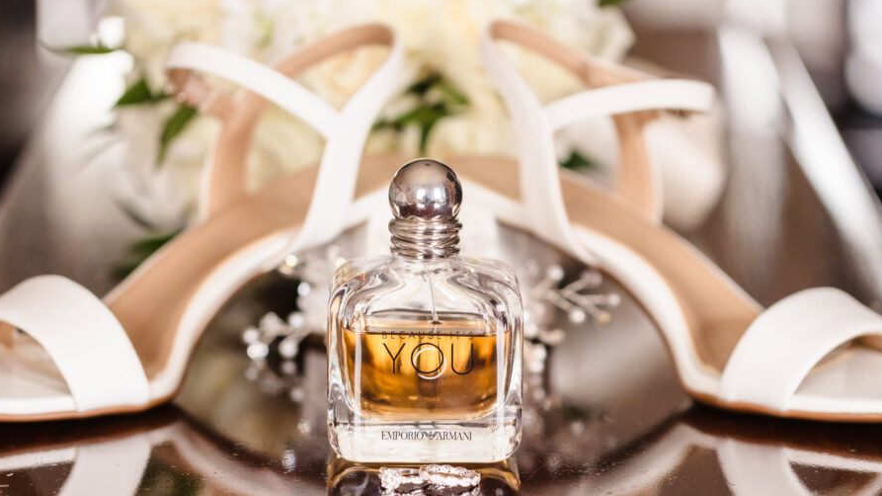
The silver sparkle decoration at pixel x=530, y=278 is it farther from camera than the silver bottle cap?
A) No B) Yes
B
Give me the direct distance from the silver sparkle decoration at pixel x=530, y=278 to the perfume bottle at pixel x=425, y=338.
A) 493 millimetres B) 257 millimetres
B
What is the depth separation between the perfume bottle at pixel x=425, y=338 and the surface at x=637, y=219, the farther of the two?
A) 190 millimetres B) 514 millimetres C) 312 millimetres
A
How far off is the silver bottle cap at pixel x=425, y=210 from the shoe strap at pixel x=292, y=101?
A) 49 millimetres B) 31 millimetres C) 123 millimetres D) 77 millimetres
C
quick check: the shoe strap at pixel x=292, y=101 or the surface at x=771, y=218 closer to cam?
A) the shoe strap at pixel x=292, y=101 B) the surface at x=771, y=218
A
